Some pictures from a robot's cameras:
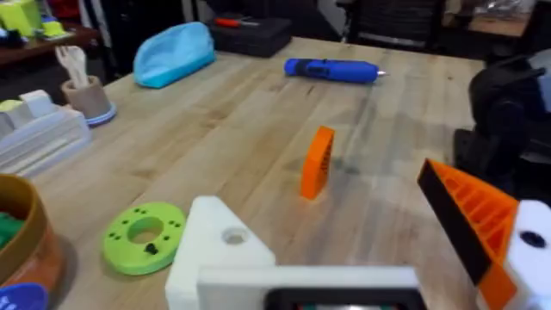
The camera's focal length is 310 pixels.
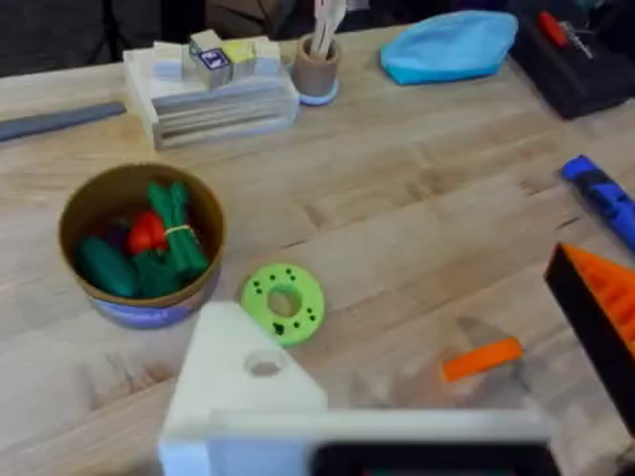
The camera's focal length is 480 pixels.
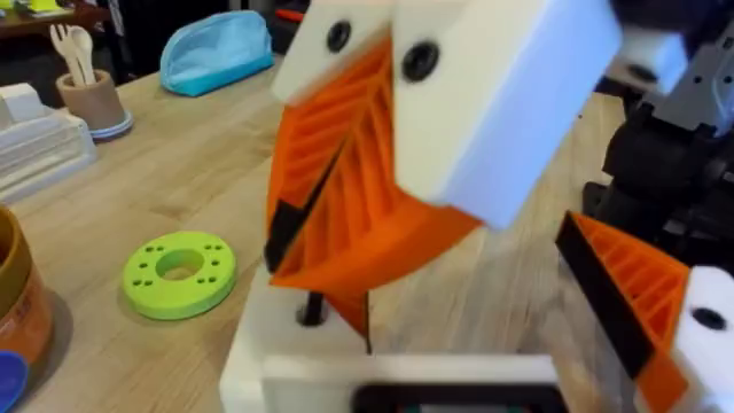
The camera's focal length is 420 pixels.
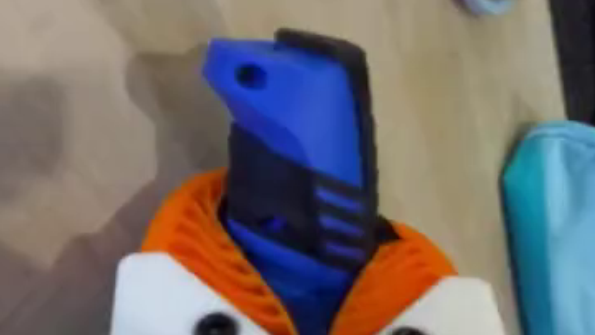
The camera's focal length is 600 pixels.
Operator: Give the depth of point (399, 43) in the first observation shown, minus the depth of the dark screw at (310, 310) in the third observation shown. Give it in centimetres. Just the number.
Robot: 150.2
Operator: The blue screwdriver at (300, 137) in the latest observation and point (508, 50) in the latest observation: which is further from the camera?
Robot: point (508, 50) in the latest observation
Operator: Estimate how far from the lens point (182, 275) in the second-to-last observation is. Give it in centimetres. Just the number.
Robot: 36.2
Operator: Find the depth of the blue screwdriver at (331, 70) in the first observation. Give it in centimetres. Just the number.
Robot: 67.6
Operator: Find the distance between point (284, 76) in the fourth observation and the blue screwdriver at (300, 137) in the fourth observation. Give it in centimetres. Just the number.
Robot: 1.7
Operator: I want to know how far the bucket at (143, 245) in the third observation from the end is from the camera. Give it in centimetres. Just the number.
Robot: 45.2
